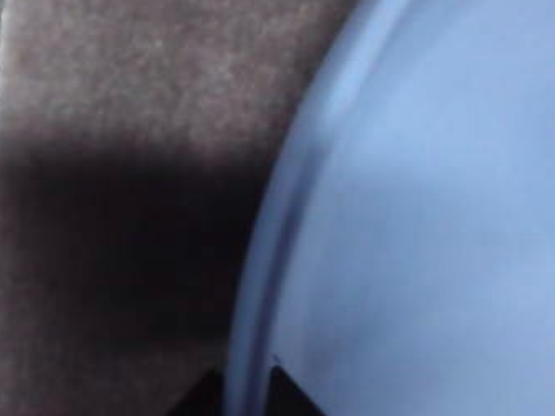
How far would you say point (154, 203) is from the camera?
123 mm

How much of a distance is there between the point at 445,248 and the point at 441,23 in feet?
0.137

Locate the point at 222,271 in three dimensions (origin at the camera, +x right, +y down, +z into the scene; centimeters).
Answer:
(-1.0, 1.1, 13.1)

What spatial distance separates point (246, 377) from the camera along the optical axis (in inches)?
4.43

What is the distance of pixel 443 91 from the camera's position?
134mm

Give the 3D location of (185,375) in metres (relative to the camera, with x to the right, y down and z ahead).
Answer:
(-0.016, 0.030, 0.131)

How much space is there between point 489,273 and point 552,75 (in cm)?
4.0

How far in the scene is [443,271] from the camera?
14.5cm

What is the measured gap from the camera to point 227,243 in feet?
0.428

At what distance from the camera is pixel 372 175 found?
0.131 metres

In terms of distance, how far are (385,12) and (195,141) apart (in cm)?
3.8

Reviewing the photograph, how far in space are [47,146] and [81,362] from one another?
0.121 ft

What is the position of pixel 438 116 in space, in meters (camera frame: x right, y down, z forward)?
(0.029, -0.016, 0.135)

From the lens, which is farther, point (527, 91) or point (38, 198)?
point (527, 91)

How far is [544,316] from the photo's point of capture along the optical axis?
16.2cm

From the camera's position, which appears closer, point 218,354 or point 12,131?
point 12,131

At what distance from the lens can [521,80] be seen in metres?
0.142

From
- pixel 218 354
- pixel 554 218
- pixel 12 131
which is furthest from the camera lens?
pixel 554 218

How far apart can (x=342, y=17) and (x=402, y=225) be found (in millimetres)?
39

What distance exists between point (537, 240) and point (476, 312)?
2.0cm

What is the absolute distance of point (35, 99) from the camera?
0.111m

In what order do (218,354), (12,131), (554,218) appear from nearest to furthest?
(12,131) → (218,354) → (554,218)

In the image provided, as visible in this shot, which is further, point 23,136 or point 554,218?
point 554,218
